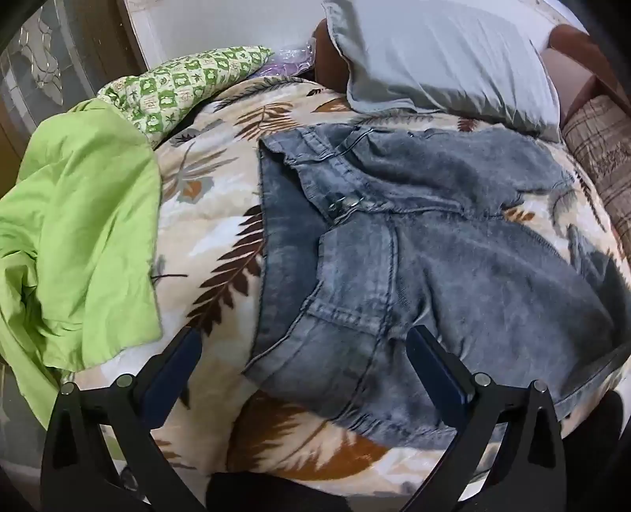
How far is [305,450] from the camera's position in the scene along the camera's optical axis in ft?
0.459

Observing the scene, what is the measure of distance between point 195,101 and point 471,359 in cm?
60.3

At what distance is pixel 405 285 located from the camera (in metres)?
0.177

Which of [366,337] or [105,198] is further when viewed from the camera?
[105,198]

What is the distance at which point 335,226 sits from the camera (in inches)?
8.78

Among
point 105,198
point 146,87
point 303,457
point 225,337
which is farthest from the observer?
point 146,87

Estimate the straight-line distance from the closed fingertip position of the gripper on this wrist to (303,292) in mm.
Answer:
67

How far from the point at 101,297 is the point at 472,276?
378 millimetres

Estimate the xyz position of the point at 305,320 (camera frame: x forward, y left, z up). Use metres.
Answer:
(0.179, -0.001, -0.048)

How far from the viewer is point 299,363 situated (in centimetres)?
15.1

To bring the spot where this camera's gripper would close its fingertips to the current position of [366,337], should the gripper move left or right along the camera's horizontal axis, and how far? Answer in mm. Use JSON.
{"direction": "right", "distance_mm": 44}

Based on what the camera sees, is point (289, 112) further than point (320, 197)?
Yes

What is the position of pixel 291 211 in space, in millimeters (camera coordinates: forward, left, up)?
(249, 14, 47)

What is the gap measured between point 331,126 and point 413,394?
32.8cm

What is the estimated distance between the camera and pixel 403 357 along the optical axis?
148 mm

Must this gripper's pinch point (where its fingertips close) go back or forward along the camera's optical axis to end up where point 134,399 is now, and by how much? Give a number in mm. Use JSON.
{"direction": "back", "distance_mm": 77}

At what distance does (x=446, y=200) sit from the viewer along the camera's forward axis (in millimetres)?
229

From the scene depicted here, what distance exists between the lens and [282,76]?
46.7 cm

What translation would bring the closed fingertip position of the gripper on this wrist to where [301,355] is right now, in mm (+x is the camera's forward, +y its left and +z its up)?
(26, 2, -33)

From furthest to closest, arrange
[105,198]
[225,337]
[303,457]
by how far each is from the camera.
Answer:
[105,198]
[225,337]
[303,457]

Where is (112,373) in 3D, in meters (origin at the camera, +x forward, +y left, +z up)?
(0.175, 0.205, -0.125)

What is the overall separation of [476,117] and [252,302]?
593mm

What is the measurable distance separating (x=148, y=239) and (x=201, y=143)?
0.204 m

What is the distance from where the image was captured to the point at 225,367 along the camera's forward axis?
0.574 feet

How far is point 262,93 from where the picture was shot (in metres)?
0.454

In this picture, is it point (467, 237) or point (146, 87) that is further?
point (146, 87)

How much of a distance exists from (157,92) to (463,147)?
573mm
